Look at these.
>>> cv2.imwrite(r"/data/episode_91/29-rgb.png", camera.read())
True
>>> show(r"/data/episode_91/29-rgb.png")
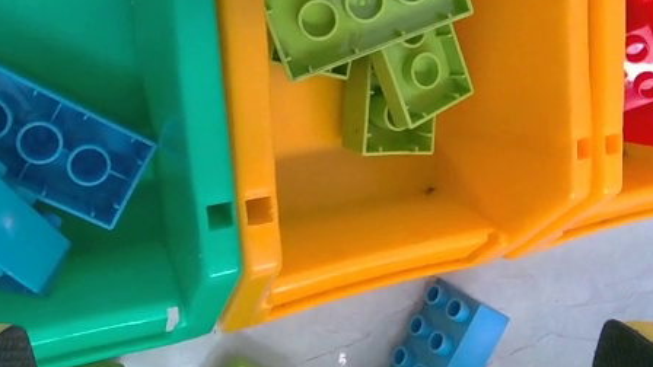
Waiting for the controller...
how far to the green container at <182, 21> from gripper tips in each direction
To touch the green container at <182, 21>, the robot must shift its gripper 0.030 m to the left, 0.038 m up and 0.064 m forward.
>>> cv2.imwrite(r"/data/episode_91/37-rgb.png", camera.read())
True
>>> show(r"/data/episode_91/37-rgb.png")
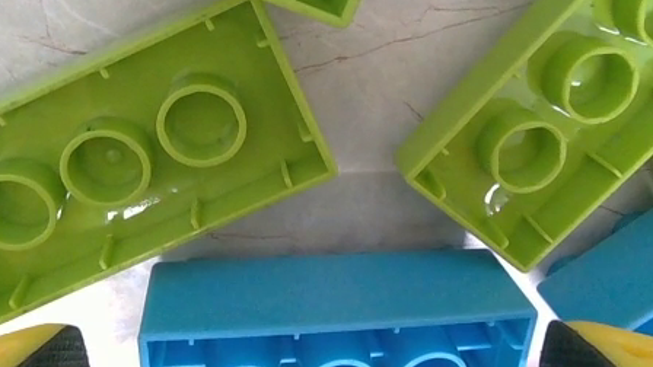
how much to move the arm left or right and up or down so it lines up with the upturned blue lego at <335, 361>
To center the upturned blue lego at <335, 361> on the tool axis, the gripper moves 0.003 m to the right and 0.001 m down.
